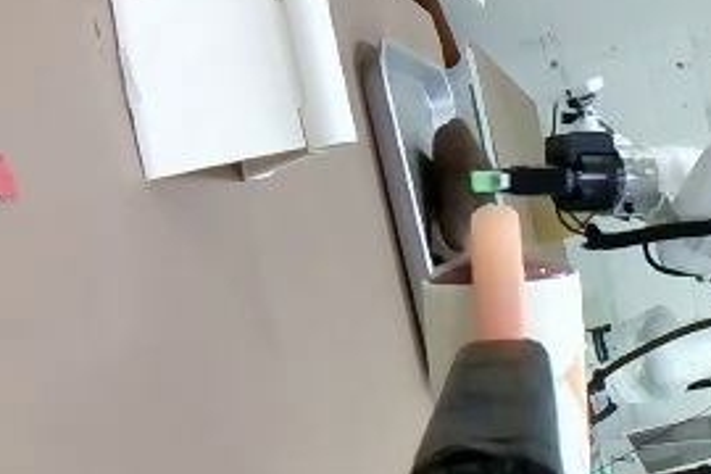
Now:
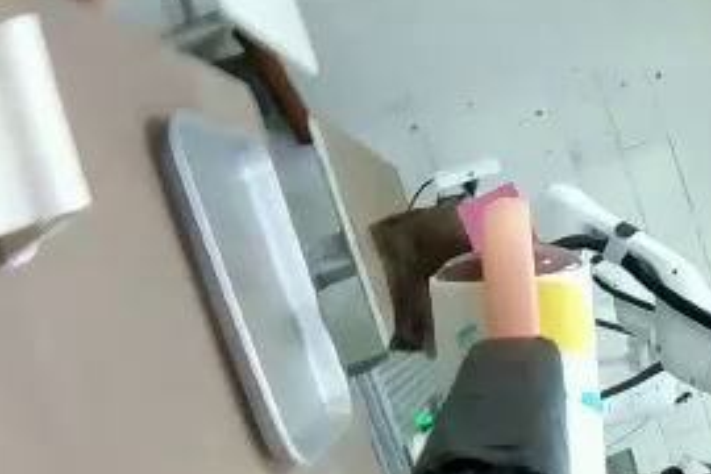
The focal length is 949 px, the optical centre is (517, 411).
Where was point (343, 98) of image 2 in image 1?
[496, 27]
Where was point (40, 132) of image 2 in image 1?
[319, 63]
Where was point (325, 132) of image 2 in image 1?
[478, 62]
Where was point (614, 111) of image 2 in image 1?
out of view
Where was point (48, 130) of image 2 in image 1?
[326, 62]
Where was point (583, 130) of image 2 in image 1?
out of view
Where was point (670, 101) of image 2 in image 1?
out of view
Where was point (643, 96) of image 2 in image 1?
out of view
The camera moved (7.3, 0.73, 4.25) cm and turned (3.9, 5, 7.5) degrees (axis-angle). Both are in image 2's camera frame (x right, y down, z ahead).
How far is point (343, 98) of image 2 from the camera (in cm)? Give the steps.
Same point in image 1: (496, 27)
Lens distortion: too large to triangulate
Estimated depth ≈ 400.5 cm
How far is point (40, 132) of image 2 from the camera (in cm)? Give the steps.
Same point in image 1: (319, 63)
Lens distortion: too large to triangulate
Estimated depth ≈ 41.6 cm
